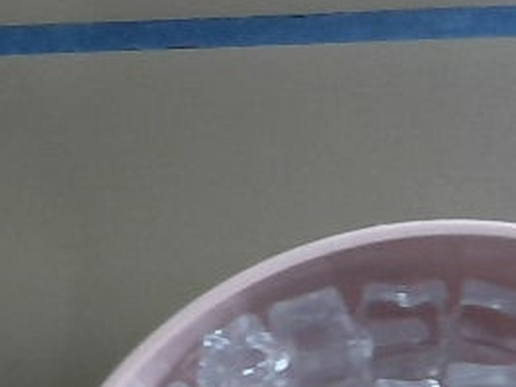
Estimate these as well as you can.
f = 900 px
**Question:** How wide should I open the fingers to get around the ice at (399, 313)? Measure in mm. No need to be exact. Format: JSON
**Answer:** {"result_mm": 21}

